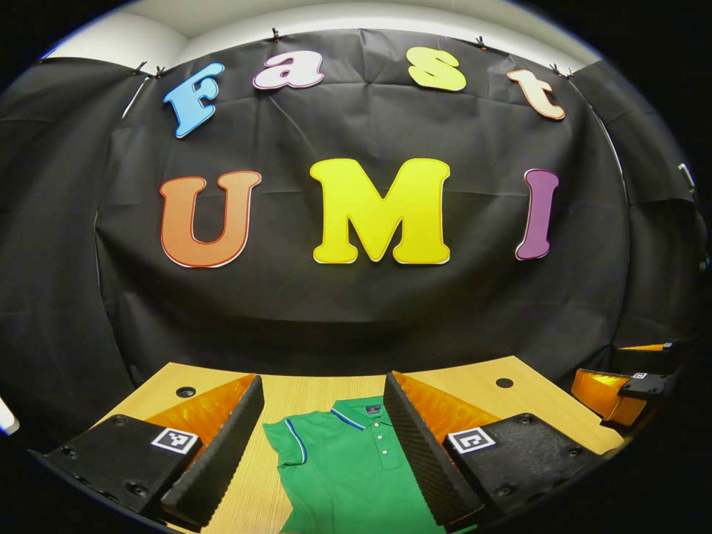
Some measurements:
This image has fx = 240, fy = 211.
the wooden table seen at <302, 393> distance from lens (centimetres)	44.2
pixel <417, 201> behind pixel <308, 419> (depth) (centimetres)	15.5
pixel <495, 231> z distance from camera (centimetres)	52.4
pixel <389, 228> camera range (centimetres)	51.8
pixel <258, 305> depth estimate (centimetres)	51.7
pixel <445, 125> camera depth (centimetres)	48.0
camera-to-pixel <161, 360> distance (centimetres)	49.7
